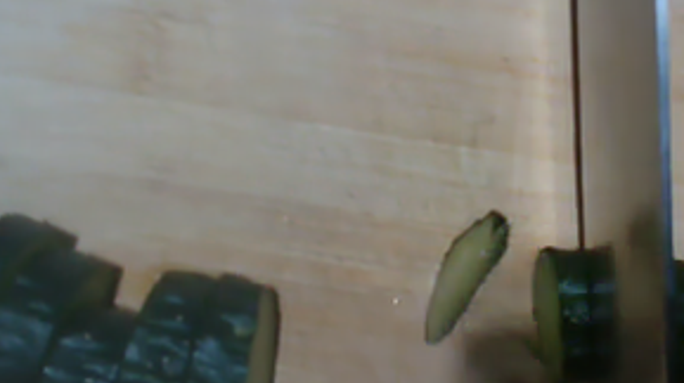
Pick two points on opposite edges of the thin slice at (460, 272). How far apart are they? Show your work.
Real size ≈ 3.4 cm
Endpoints: (424, 325), (503, 212)
Size in the image = √((503 − 424)² + (325 − 212)²) = 138 px
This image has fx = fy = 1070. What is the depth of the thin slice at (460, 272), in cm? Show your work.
Distance = focal length × real size ÷ size in the image = 1070 × 3.4 ÷ 138 = 26.4 cm
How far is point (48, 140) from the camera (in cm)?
26.4
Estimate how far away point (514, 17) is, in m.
0.27
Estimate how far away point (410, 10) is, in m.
0.27
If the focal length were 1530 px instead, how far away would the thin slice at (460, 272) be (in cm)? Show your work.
Distance = focal length × real size ÷ size in the image = 1530 × 3.4 ÷ 138 = 37.7 cm
